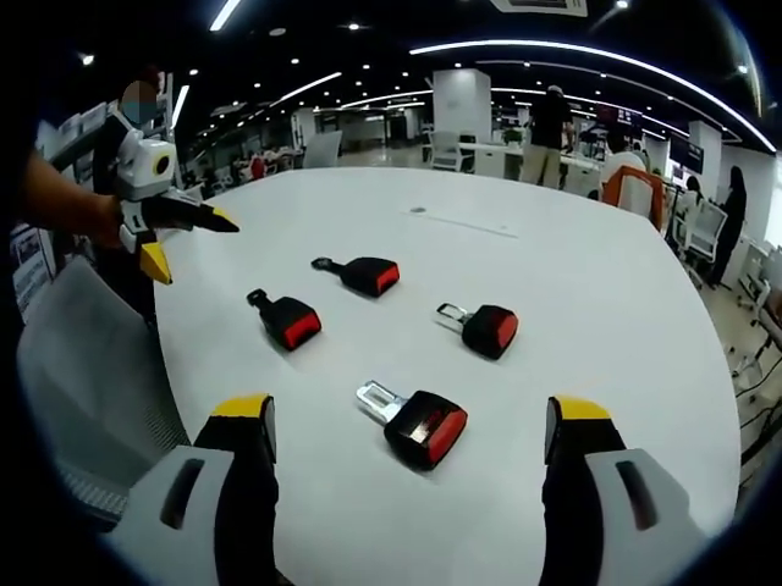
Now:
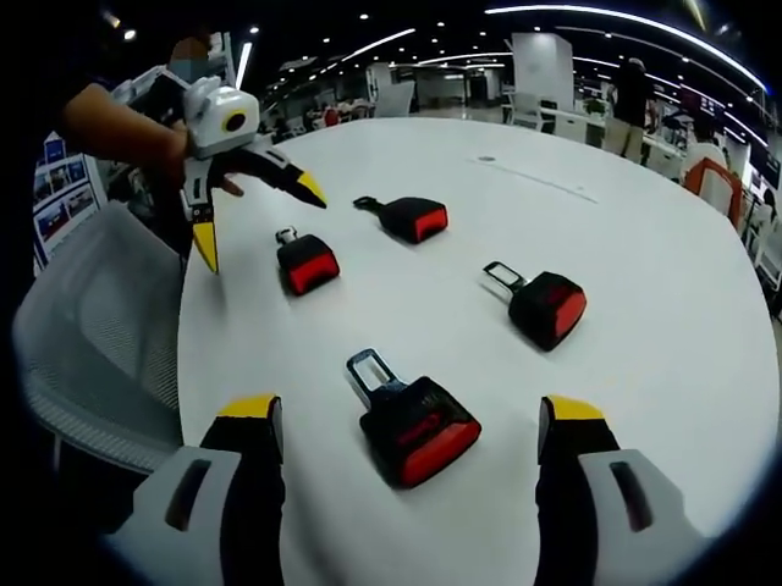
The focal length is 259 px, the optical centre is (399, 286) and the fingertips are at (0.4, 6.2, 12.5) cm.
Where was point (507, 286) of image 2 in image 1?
[457, 320]
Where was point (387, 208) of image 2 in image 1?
[347, 268]
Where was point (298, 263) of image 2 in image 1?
[288, 322]
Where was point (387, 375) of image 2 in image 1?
[391, 395]
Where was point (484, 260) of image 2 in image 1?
[435, 303]
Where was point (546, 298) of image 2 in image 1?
[488, 323]
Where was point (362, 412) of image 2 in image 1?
[381, 427]
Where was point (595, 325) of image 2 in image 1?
[528, 336]
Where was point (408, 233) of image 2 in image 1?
[370, 289]
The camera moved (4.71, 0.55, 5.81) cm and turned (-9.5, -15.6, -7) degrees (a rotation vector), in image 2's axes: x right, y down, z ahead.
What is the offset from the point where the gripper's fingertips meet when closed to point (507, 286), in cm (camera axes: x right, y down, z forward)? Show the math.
Same point in image 1: (457, 320)
Lens distortion: too large to triangulate
Estimated depth ~ 20.5 cm
Right of the camera ~ 9.2 cm
Down from the camera ~ 0.0 cm
Offset = (right, down, depth) - fingertips = (9.2, 0.0, 20.5) - (0.4, 6.2, 12.5) = (8.8, -6.2, 8.0) cm
Between the fingers? no
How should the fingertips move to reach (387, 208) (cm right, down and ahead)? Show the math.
Same point in image 1: (347, 268)
Lens distortion: small
Corrected for the turn = (347, 268) rotated by (9.5, 15.6, 7) degrees = (423, 222)
Shift in x = 423 - 387 = 36 px
Pixels from centre = 423 - 399 = 24 px
Depth = (focal length * move right - pixels from centre * move ahead) / shift = (259 * 4.71 - 24 * 5.81) / 36 = (1219.89 - 139.44) / 36 = 1080.45 / 36 = 30.0 cm
Right of the camera ~ -1.3 cm
Down from the camera ~ -9.3 cm
Offset = (right, down, depth) - fingertips = (-1.3, -9.3, 30.0) - (0.4, 6.2, 12.5) = (-1.7, -15.5, 17.5) cm
Between the fingers? no
